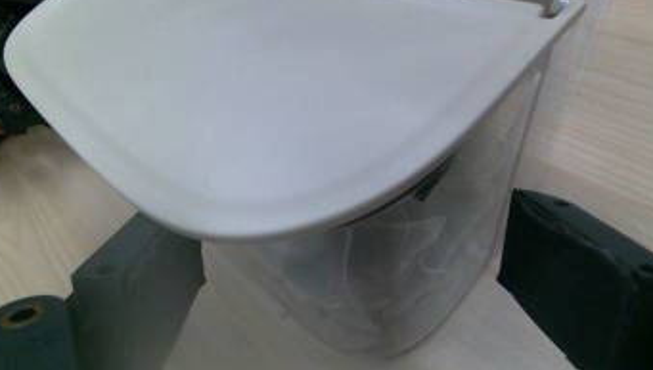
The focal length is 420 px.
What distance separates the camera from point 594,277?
0.237 feet

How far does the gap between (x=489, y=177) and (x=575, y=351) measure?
56 mm

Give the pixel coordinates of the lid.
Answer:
(293, 102)

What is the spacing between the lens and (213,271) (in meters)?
0.212

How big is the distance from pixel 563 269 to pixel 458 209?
38 millimetres

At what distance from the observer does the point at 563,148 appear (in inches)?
8.49

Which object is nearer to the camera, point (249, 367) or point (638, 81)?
point (249, 367)

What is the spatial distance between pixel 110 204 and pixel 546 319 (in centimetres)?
25.0

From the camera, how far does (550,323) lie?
3.33 inches

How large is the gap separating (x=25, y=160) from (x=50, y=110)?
0.262 meters

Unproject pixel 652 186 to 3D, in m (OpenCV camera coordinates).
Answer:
(0.149, 0.001, 0.194)

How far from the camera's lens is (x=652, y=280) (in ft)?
0.210

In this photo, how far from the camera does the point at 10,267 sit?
0.241 meters

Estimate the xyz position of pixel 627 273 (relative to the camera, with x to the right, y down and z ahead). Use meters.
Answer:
(0.047, 0.014, 0.067)

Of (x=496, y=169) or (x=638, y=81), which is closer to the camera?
(x=496, y=169)

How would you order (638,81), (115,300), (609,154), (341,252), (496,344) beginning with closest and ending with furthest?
1. (115,300)
2. (341,252)
3. (496,344)
4. (609,154)
5. (638,81)

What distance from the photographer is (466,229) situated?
0.127 metres

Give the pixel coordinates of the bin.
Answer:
(389,275)

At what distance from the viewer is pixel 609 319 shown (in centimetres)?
7.0
